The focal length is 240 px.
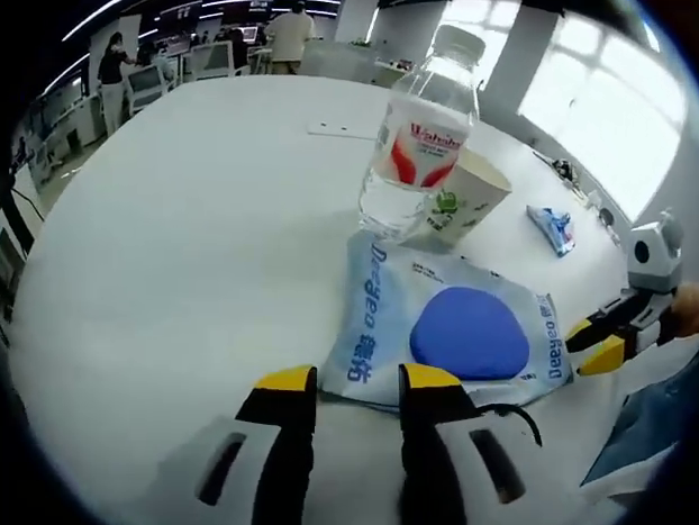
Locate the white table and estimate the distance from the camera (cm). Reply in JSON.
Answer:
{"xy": [193, 242], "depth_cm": 16.0}

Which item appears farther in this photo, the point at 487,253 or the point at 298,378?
the point at 487,253

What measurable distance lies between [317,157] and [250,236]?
146 millimetres

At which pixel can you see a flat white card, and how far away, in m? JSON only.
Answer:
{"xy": [342, 129], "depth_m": 0.342}

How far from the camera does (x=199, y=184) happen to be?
0.200 m

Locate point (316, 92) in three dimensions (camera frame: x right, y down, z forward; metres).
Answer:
(-0.089, -0.434, 0.491)

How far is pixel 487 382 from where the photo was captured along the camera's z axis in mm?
129

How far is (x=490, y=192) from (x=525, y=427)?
0.635 ft

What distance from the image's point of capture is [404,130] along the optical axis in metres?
0.122

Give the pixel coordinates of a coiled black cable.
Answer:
(532,421)

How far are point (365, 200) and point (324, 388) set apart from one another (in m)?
0.136

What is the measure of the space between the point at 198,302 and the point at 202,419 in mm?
76

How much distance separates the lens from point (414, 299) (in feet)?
0.510

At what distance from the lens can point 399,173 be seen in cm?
14.2

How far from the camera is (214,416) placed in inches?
3.73

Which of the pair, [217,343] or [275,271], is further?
[275,271]

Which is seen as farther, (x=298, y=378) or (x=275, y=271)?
(x=275, y=271)

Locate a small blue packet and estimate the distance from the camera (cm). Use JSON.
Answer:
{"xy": [551, 225], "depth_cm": 28.2}

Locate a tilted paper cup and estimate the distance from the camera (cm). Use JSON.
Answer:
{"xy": [469, 197], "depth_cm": 16.6}

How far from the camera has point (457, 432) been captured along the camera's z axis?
52mm

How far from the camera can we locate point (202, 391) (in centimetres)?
10.2

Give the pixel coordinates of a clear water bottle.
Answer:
(424, 129)

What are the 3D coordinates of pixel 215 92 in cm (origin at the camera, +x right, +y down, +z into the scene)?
(-35.5, -43.8, 42.3)
